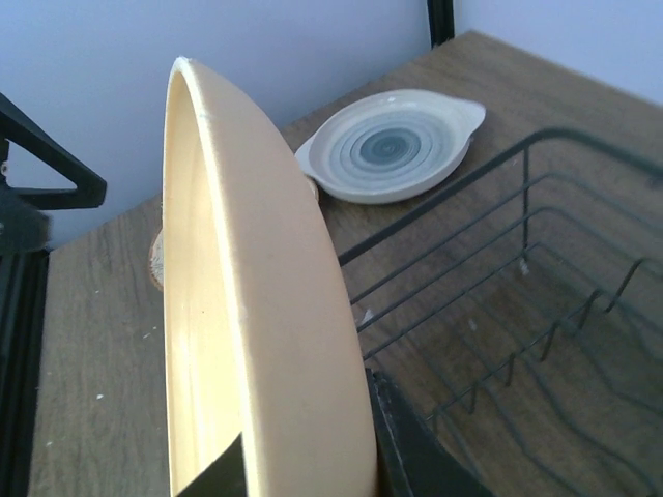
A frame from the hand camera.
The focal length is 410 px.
[request] the depth at the ringed plate at (388, 145)?
A. 48.1 cm B. 105.4 cm
[reply] A. 48.1 cm
[request] Given 60 cm, is the spot at (419, 402) nearer the camera than that?
A. No B. Yes
[reply] B. Yes
[request] Which one is closer to the lens, the spot at (110, 90) or the spot at (367, 59), in this image?
A. the spot at (110, 90) B. the spot at (367, 59)
[reply] A. the spot at (110, 90)
[request] From this vantage point, how far off is the spot at (247, 189)?
A. 25.4 cm B. 13.2 cm C. 48.8 cm D. 6.8 cm
[reply] D. 6.8 cm
[request] What depth does the camera see the spot at (627, 232) at?
A. 33.6 cm B. 50.3 cm
[reply] A. 33.6 cm
[request] Say how far the ringed plate at (388, 145) is from the spot at (627, 232).
A. 15.3 cm B. 25.5 cm C. 9.2 cm
[reply] B. 25.5 cm
[request] How long would a straight line from the spot at (568, 145) to the spot at (110, 90) be?
A. 56.0 cm B. 15.0 cm C. 29.0 cm
[reply] A. 56.0 cm
